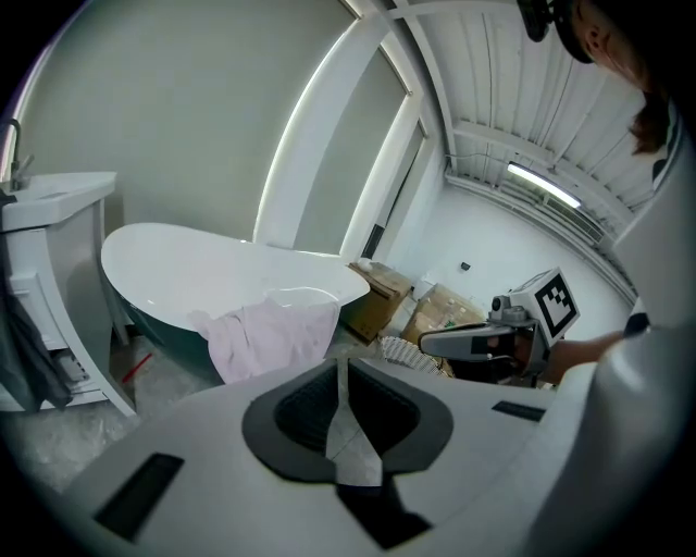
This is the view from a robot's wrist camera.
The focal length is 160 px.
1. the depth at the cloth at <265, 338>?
0.275 m
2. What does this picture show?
A wide-angle gripper view of a bathroom-style setup with a bathtub, a sink cabinet, cardboard boxes and a person at the right holding another gripper.
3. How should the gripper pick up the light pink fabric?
Pinch a loose fold gently and lift it slowly so it doesn't snag.
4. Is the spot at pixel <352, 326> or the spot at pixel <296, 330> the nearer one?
The spot at pixel <296, 330>
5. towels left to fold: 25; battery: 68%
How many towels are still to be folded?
25 towels
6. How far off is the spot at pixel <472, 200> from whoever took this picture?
2.578 m
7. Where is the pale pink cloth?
Draped over the bathtub's rim
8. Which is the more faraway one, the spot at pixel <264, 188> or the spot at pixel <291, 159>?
The spot at pixel <264, 188>
